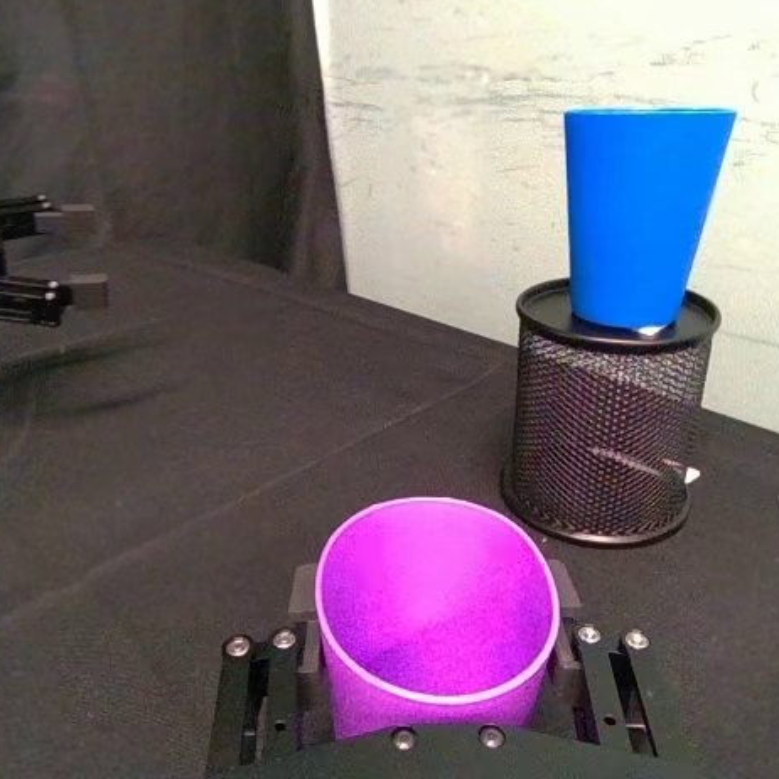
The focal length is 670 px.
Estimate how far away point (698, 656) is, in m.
0.23
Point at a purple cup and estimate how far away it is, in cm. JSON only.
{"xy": [437, 601], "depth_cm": 16.7}
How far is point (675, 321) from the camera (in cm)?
27.3
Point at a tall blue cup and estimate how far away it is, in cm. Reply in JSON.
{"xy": [643, 167], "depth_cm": 23.6}
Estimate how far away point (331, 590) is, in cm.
15.4
